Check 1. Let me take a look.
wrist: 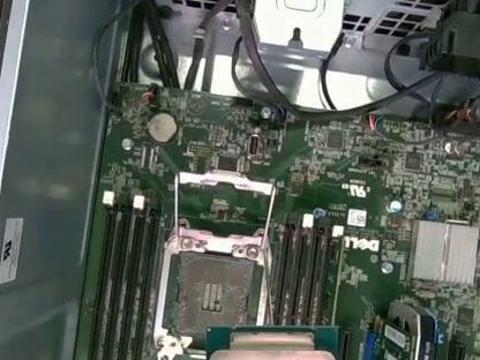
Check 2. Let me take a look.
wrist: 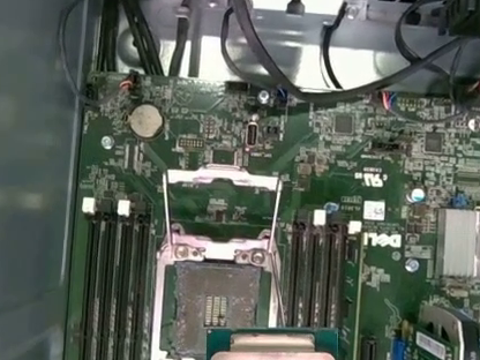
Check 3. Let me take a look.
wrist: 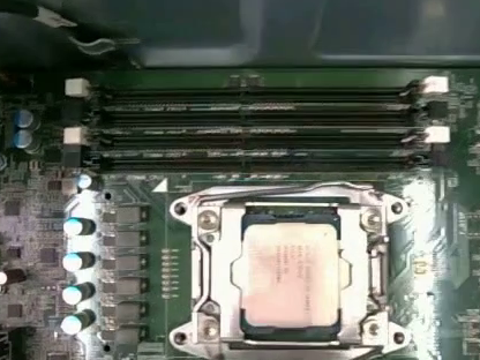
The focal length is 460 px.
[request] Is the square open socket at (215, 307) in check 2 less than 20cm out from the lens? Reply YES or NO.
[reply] NO
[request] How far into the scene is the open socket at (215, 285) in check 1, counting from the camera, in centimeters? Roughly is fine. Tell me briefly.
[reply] Depth: 32cm.
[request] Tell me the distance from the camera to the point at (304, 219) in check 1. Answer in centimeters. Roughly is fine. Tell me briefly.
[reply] Around 31cm.
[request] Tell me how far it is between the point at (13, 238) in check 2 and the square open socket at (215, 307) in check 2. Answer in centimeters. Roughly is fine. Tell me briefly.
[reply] Somewhere around 12cm.
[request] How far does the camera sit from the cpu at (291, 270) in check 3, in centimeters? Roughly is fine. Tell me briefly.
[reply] The cpu at (291, 270) in check 3 sits about 19cm away.
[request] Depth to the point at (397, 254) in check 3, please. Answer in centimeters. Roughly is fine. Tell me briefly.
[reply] Approximately 20cm.
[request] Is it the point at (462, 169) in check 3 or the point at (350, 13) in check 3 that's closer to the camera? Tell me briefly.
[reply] The point at (350, 13) in check 3 sits closer.
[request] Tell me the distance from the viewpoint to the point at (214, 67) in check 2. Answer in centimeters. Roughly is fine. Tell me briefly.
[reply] The point at (214, 67) in check 2 sits about 31cm away.
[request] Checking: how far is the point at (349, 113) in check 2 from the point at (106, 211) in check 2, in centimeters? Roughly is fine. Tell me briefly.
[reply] Approximately 16cm.
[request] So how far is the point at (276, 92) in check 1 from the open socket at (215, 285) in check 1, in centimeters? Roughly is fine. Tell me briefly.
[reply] Roughly 14cm in a straight line.
